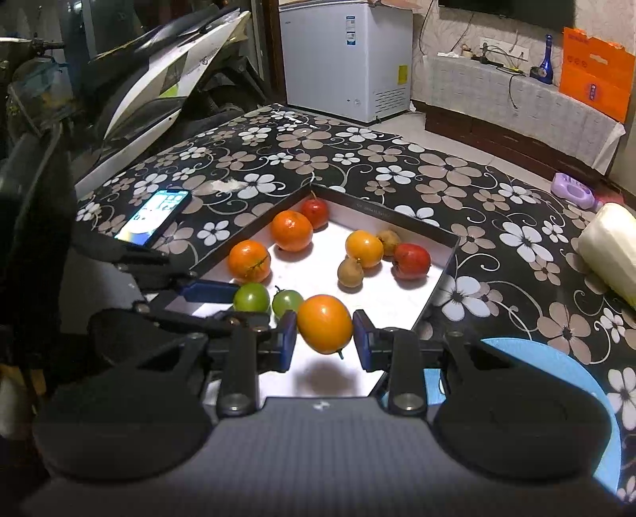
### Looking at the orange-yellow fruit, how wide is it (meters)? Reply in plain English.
The orange-yellow fruit: about 0.026 metres.

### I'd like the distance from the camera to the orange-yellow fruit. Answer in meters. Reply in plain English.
That's 0.136 metres.

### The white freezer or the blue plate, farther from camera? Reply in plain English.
The white freezer lies farther out.

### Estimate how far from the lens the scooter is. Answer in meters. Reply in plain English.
Somewhere near 0.831 metres.

